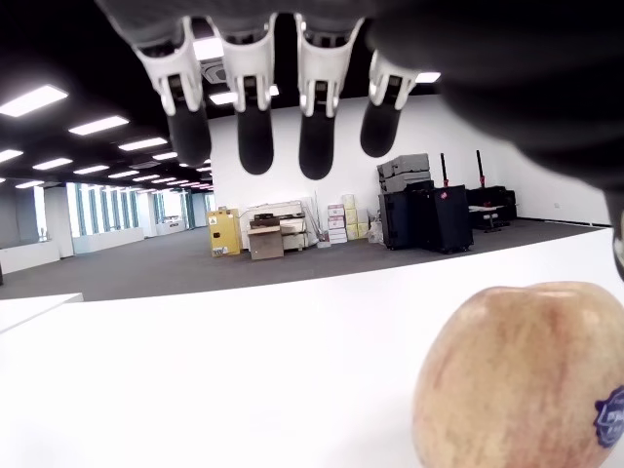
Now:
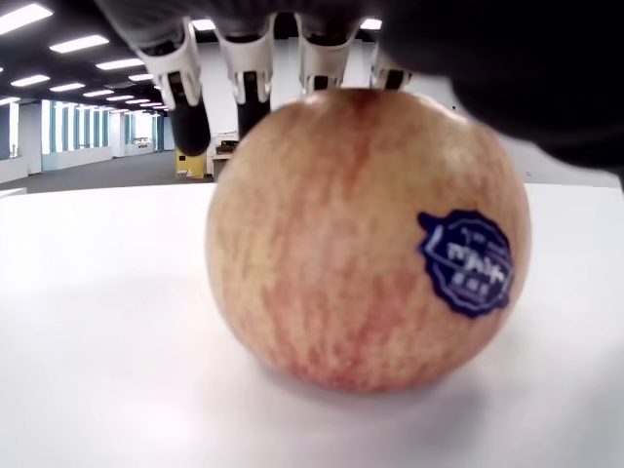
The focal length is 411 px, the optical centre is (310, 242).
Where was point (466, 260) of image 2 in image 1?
[615, 418]
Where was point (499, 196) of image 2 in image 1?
out of view
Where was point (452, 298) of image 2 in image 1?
[606, 442]
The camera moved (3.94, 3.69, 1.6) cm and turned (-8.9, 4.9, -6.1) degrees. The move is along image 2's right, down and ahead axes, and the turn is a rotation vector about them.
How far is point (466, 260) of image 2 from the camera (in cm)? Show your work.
In image 1: (615, 418)
Lens distortion: too large to triangulate
Depth by eye ≈ 6.4 cm
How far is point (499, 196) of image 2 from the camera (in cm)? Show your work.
In image 1: out of view, so can't triangulate
Depth by eye ≈ 6.9 cm
